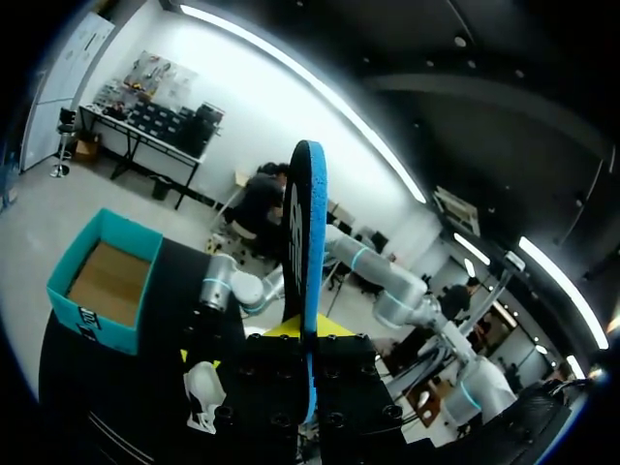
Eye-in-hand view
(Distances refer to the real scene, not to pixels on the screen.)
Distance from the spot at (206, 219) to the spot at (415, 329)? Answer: About 2.89 m
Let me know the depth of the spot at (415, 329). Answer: About 1.14 m
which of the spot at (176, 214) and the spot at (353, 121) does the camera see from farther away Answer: The spot at (353, 121)
